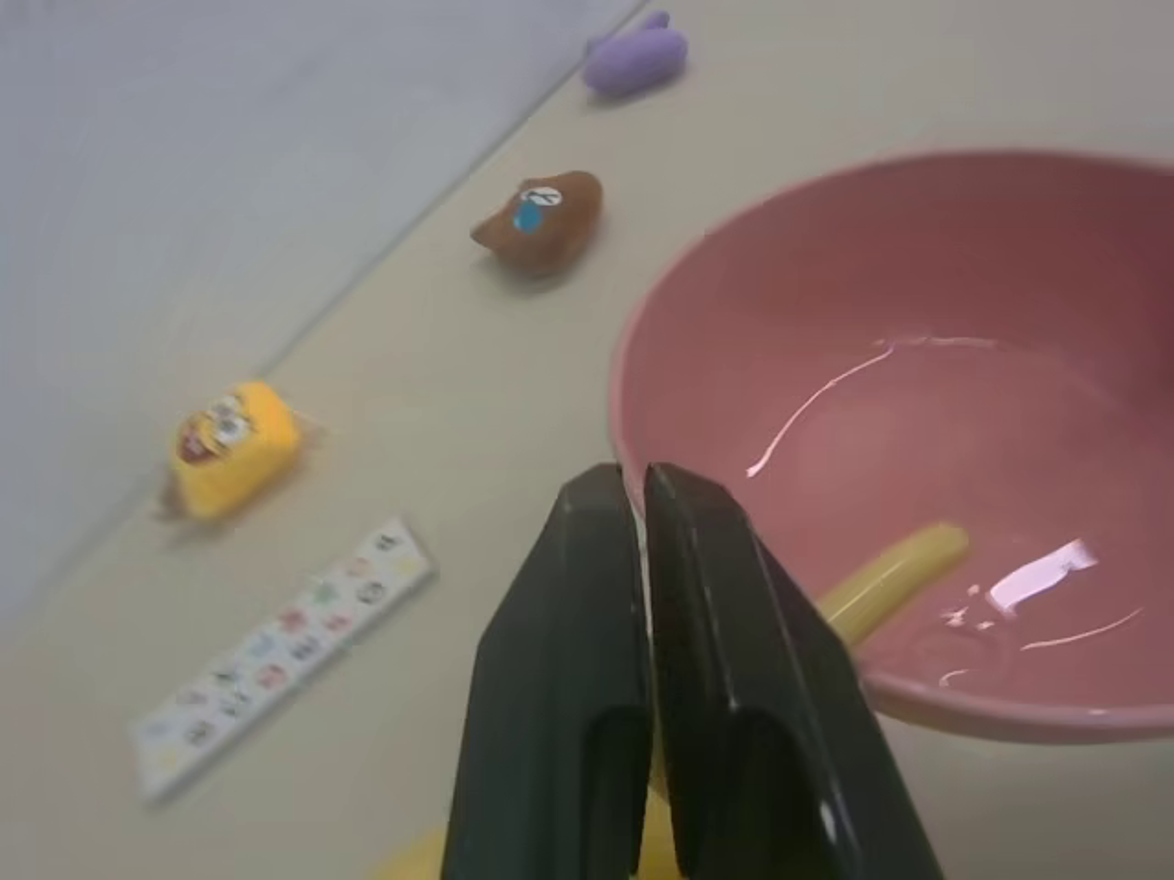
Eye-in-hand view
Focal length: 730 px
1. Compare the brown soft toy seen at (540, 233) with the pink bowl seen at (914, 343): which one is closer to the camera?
pink bowl
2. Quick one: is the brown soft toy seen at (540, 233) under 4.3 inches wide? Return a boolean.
True
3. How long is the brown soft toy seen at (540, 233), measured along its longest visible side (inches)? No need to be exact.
4
